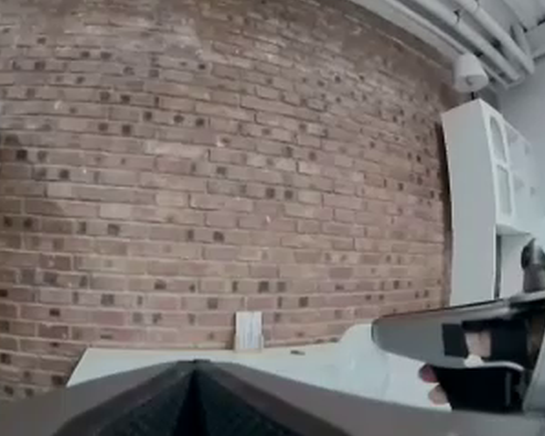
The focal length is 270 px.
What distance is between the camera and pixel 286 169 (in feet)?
3.61

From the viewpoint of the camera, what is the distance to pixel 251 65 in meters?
1.08

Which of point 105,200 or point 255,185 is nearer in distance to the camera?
point 105,200

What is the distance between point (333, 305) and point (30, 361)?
1160 millimetres

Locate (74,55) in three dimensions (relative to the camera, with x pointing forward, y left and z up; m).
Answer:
(0.750, 0.677, 0.615)

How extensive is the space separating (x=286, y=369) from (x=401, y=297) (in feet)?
2.63

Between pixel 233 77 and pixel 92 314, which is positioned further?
pixel 233 77

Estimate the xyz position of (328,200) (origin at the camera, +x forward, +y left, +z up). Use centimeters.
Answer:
(118.0, -23.2, 7.2)

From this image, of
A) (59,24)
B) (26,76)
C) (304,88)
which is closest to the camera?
(26,76)

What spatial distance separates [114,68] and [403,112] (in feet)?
4.76

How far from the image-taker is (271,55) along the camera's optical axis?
3.725ft

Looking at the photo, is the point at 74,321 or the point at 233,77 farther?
the point at 233,77

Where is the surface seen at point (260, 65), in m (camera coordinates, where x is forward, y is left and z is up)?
(1.103, 0.024, 0.642)

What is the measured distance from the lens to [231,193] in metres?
0.98

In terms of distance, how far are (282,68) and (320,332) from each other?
3.661 ft

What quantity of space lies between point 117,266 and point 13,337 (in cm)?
43.8

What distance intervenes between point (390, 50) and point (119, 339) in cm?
201.9

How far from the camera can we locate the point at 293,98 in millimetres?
1157

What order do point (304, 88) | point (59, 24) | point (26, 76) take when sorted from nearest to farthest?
point (26, 76)
point (59, 24)
point (304, 88)

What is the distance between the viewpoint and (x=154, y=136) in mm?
869

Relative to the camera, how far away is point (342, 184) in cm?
122.7

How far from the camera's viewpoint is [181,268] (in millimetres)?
874

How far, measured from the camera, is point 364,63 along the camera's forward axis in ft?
4.64
